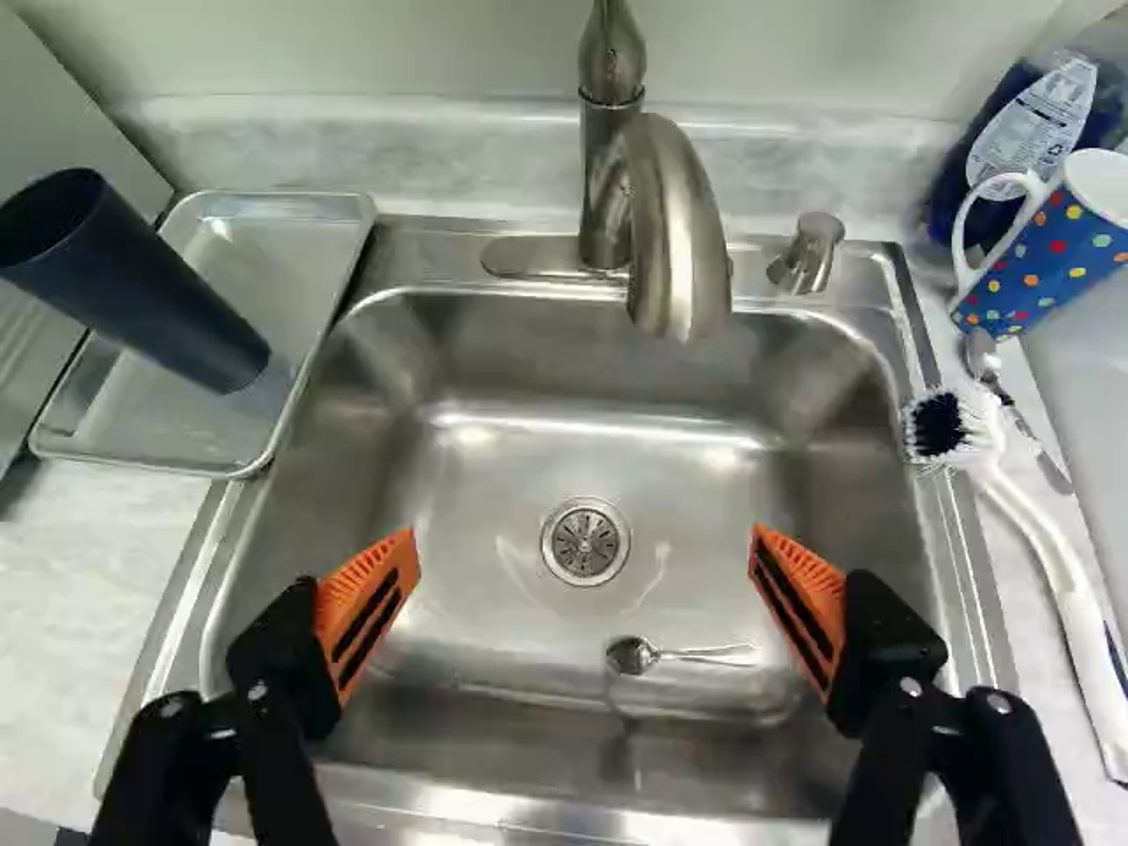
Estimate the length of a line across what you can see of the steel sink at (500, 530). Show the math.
Physical size ≈ 62.2 cm
Edges: (196, 530), (977, 530)
Apparent size = 977 - 196 = 781 px
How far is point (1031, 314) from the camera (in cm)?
34.9
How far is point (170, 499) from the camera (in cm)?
34.9
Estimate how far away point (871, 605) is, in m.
0.119
